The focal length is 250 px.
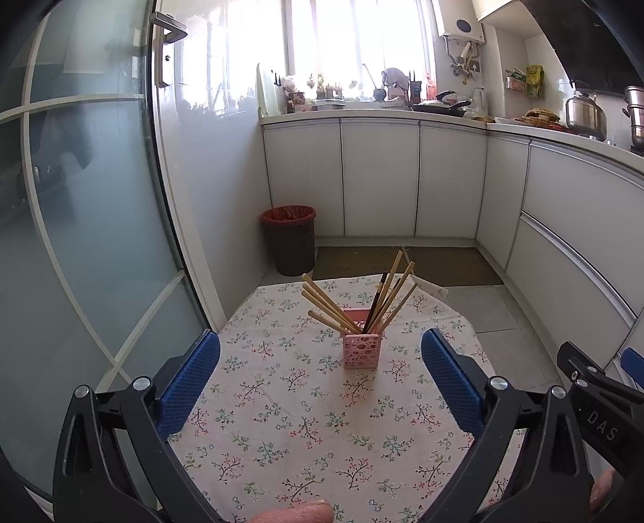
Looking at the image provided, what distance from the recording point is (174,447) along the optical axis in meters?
0.284

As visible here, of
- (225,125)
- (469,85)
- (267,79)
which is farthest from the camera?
(469,85)

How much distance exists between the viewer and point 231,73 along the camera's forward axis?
0.736 m

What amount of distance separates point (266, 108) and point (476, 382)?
1354mm

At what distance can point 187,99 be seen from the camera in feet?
1.738

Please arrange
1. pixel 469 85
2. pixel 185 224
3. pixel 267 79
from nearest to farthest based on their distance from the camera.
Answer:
pixel 185 224 → pixel 267 79 → pixel 469 85

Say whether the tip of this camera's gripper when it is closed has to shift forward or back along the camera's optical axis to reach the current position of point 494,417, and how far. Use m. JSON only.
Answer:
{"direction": "back", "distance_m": 0.082}

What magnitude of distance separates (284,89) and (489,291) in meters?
1.780

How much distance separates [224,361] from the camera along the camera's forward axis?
48.1 cm

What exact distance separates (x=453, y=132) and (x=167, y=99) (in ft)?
4.062

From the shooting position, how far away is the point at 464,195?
1.180m

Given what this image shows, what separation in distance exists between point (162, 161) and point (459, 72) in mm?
1931

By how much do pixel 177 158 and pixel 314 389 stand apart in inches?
20.56

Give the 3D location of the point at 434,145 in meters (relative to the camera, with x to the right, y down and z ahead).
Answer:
(0.573, -0.600, 1.072)

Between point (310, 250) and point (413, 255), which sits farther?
point (413, 255)

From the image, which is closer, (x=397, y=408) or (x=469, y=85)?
(x=397, y=408)

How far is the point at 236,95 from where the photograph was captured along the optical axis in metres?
0.818

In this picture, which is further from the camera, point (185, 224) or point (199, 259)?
point (199, 259)

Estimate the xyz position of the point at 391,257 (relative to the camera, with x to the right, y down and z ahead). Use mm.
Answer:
(377, -30, 1326)

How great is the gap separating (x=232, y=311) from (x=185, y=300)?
17.69 inches

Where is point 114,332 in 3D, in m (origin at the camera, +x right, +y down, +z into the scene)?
(-0.318, 0.106, 0.269)

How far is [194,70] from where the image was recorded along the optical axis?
51.4 cm

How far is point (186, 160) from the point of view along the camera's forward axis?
0.592m

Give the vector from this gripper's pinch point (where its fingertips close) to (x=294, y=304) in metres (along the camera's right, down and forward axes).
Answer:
(-0.074, 0.073, 0.510)

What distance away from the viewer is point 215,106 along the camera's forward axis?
2.253ft

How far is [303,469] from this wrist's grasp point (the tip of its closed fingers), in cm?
32.1

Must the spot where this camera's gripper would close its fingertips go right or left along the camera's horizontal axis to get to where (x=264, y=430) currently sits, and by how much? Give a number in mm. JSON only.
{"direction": "left", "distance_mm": 98}
